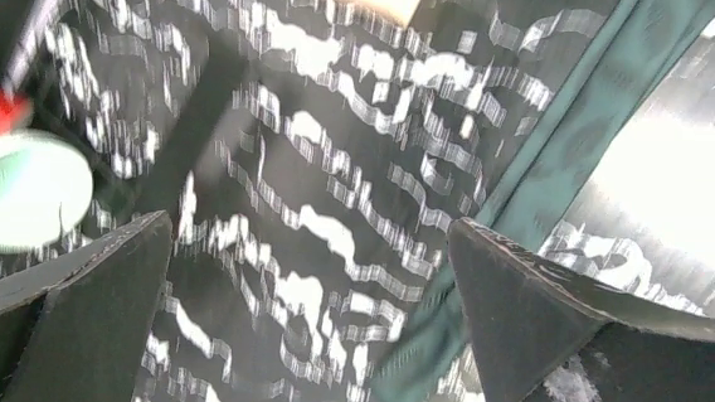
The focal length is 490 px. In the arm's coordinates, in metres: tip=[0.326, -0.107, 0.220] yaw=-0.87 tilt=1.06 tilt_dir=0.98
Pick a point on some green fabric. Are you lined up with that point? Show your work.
Green fabric: at (666, 9)
Spot straight below the gripper: (439, 231)
Error right in the picture ≈ 0.138 m
Error up in the picture ≈ 0.132 m
Picture right, in the arm's axes = (cos(yaw), sin(yaw)) = (cos(-0.87), sin(-0.87)) = (0.645, -0.764)
Picture up, in the arm's axes = (-sin(yaw), cos(yaw)) = (0.764, 0.645)
Move = error right × picture right + error up × picture up = 0.138 × (0.645, -0.764) + 0.132 × (0.764, 0.645) = (0.190, -0.020) m
New position = tip + move = (0.326, -0.107) + (0.190, -0.020) = (0.516, -0.127) m
Length of the move = √(0.190² + (-0.020)²) = 0.191 m
Lined up (within 0.02 m)? 0.191 ≥ 0.02, so no
